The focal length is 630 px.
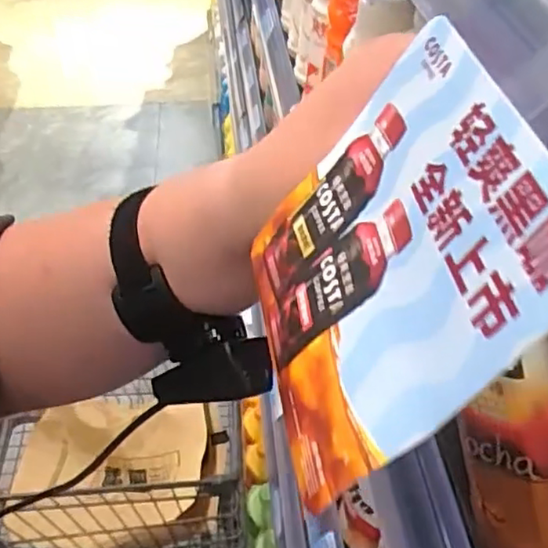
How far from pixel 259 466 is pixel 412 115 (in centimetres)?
128.4

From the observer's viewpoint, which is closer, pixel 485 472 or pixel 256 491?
pixel 485 472

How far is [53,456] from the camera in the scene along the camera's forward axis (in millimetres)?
1186

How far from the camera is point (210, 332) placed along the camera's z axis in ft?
1.08

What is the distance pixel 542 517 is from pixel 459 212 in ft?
0.51

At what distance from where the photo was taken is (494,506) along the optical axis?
0.785ft

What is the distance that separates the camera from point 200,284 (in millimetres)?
307

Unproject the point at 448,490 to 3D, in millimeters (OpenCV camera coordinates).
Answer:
(71, 88, 262)

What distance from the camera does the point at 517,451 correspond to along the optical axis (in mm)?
218

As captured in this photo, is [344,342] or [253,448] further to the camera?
[253,448]

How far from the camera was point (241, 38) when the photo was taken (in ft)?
4.42

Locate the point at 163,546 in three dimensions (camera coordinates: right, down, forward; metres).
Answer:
(-0.179, 0.438, 1.017)

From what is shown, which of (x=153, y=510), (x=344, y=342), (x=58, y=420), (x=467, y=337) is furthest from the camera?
(x=58, y=420)

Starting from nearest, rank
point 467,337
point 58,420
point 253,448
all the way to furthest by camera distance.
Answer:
point 467,337 < point 58,420 < point 253,448

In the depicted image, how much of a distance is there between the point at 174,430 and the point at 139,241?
3.033 feet

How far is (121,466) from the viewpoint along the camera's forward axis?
1.14 m

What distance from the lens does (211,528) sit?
1.01 metres

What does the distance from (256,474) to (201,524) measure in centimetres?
33.0

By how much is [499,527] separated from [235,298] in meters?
0.15

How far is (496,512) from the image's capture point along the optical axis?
0.786ft

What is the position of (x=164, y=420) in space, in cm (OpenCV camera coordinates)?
(-20.8, 27.6, 118.5)

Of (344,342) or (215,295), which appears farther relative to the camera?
(215,295)

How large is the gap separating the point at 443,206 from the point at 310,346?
4.5 cm
